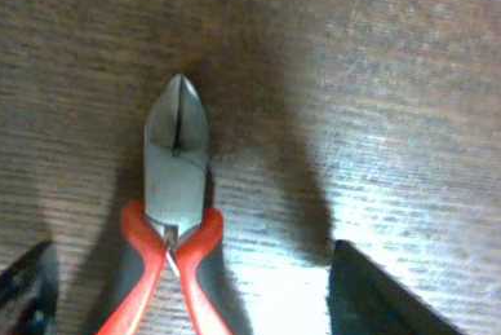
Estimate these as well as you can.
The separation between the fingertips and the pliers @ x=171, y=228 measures 14mm.
